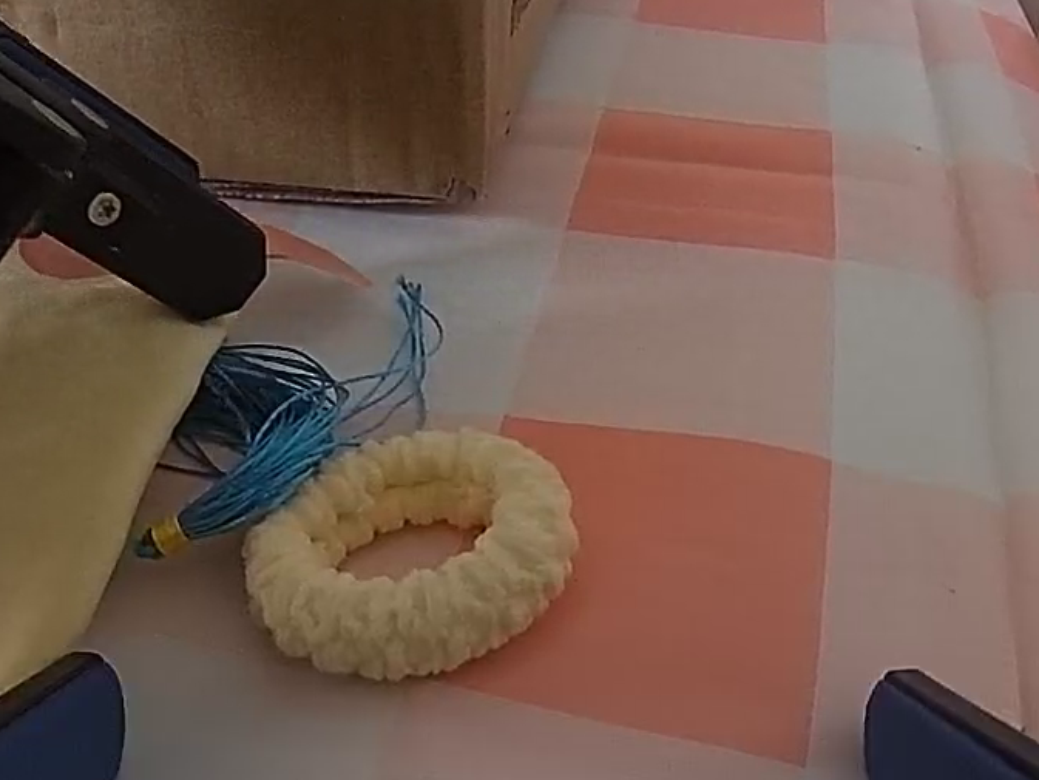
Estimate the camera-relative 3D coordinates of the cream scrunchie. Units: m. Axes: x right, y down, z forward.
(-0.010, 0.028, 0.146)
